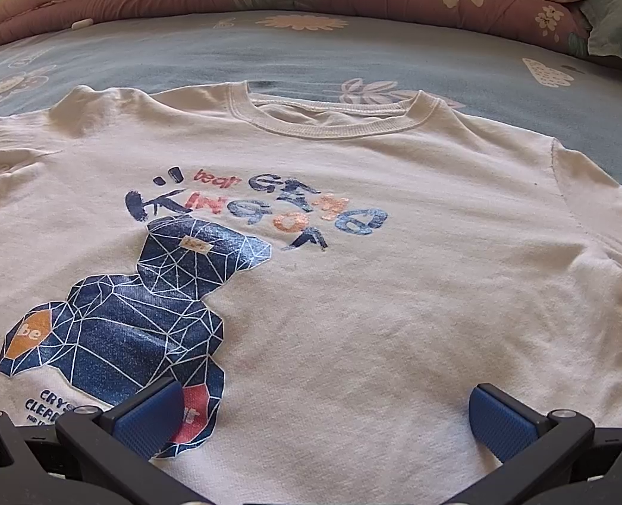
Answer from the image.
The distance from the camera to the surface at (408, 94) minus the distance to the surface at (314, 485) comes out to 26.0 centimeters.
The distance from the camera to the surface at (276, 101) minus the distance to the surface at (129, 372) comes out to 21.1 centimeters.
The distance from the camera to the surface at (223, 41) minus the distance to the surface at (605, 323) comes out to 40.5 centimeters.
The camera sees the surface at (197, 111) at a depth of 35.2 centimeters.
